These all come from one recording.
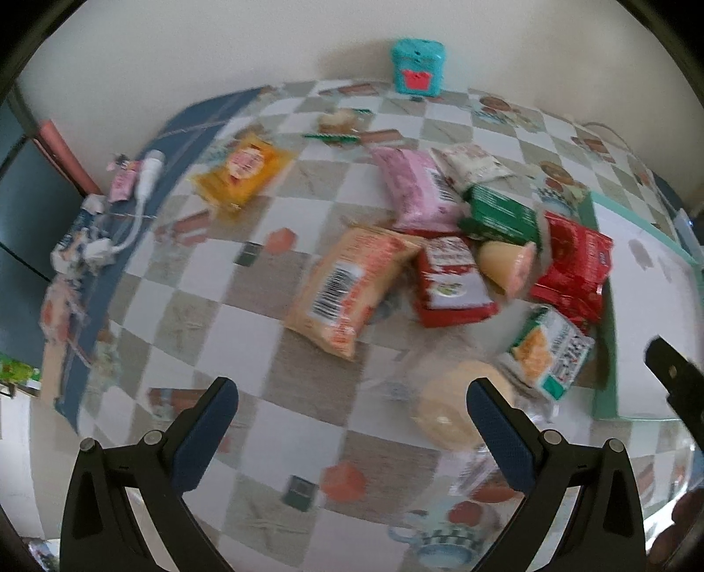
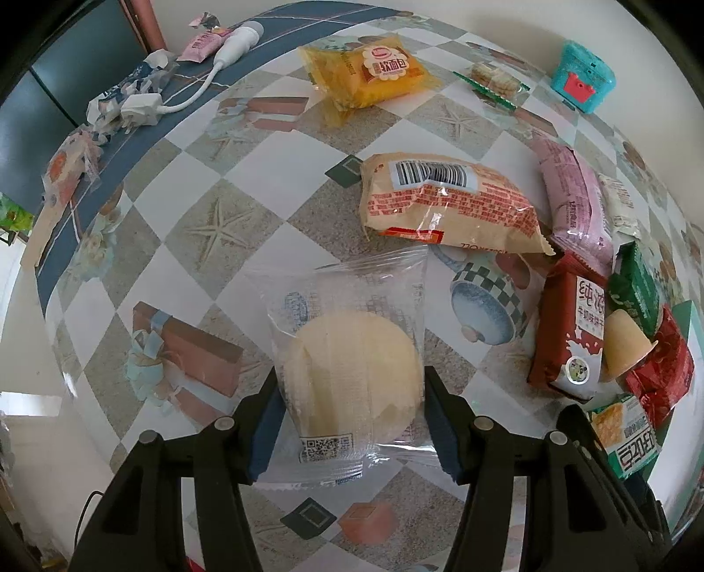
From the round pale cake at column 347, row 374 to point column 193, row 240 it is 128 mm.
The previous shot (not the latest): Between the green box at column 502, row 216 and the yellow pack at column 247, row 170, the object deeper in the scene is the yellow pack.
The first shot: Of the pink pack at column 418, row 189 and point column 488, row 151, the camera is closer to the pink pack at column 418, row 189.
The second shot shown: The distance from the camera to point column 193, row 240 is 146 mm.
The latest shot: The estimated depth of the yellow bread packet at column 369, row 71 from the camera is 133 mm.
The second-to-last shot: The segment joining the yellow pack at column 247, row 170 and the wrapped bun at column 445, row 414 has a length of 264 mm.
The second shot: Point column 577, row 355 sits 98 mm from the camera.
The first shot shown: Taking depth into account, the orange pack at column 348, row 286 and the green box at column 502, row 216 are 134 mm apart.
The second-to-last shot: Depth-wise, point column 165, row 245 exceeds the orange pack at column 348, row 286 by 94 mm.
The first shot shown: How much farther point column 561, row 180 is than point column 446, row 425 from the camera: 95 mm.
